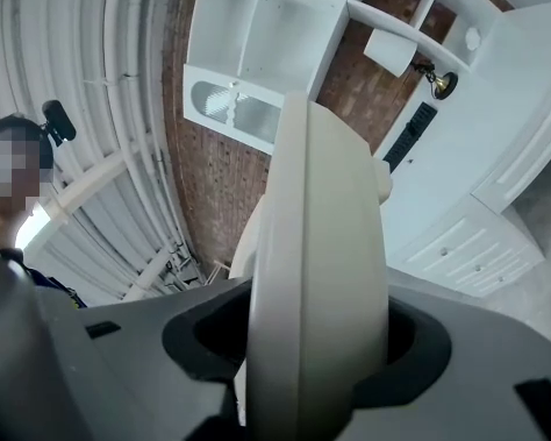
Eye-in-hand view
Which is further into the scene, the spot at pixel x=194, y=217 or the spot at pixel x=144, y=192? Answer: I think the spot at pixel x=194, y=217.
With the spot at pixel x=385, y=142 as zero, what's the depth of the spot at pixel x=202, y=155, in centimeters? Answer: About 81.6 centimeters further away.
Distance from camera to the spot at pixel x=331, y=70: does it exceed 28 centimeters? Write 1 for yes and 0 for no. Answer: 1
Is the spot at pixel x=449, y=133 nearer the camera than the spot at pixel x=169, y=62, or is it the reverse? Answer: The nearer one is the spot at pixel x=449, y=133.
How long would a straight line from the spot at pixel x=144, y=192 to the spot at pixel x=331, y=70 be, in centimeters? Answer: It comes to 199.5 centimeters.
